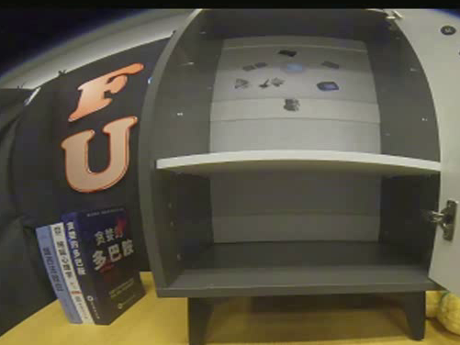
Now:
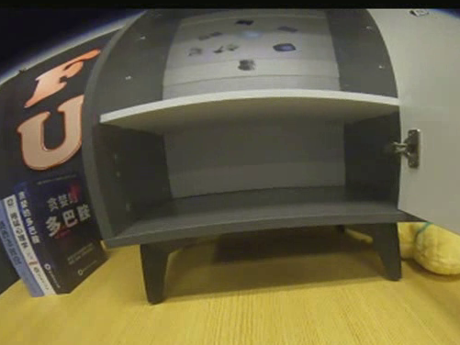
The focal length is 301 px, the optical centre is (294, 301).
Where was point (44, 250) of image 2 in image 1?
[88, 283]
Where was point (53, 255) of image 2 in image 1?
[97, 288]
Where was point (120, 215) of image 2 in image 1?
[171, 264]
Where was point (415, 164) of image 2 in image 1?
[449, 237]
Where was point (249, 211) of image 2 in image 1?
[290, 270]
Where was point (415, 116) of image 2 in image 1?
[455, 183]
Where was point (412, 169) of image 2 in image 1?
[446, 241]
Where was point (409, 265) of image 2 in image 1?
[433, 325]
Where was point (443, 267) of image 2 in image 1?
out of view
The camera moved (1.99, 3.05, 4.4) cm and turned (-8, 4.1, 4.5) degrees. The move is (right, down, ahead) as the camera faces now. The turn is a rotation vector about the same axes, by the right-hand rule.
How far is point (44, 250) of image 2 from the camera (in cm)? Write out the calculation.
Same point in image 1: (88, 283)
Lens distortion: too large to triangulate
Depth ≈ 40.6 cm
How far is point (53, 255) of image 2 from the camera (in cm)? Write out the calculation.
Same point in image 1: (97, 288)
Lens distortion: too large to triangulate
Depth ≈ 42.5 cm
